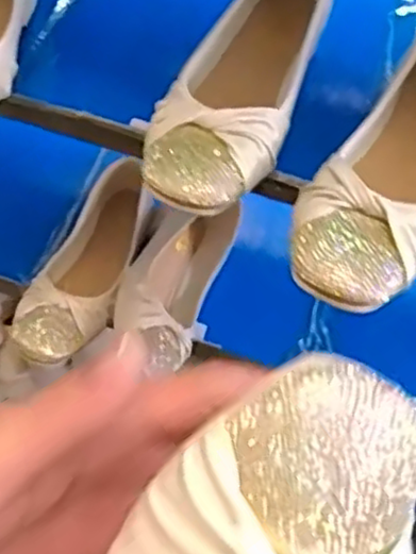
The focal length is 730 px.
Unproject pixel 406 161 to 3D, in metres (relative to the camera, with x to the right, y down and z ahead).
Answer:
(0.135, -0.079, 0.495)

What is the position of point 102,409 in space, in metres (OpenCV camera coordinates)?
(-0.031, 0.039, 0.218)

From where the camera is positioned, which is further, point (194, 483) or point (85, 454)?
point (85, 454)

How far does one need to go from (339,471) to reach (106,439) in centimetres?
8.5

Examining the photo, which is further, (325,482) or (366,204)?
(366,204)

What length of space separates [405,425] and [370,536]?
3.1cm

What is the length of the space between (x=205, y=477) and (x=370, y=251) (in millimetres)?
241

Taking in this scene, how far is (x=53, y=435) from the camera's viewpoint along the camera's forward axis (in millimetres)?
221

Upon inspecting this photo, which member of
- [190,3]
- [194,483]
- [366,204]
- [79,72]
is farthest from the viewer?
[190,3]

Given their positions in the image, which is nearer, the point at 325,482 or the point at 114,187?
the point at 325,482

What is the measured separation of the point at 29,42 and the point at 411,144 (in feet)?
0.971

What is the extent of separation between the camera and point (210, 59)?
1.677 ft

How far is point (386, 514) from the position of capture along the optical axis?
207 mm

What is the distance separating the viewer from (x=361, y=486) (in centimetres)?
20.5

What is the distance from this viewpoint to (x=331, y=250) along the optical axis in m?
0.411

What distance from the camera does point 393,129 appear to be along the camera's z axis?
0.507 meters

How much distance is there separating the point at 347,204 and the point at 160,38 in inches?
11.72

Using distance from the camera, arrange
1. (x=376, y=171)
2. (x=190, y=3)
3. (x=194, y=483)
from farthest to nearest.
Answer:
(x=190, y=3), (x=376, y=171), (x=194, y=483)

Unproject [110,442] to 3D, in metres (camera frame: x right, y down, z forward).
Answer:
(-0.033, 0.056, 0.254)

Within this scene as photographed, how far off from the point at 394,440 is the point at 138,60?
1.577 feet

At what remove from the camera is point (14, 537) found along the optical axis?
263mm

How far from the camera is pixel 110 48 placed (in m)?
0.599

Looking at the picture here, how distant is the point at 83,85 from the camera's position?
580 millimetres
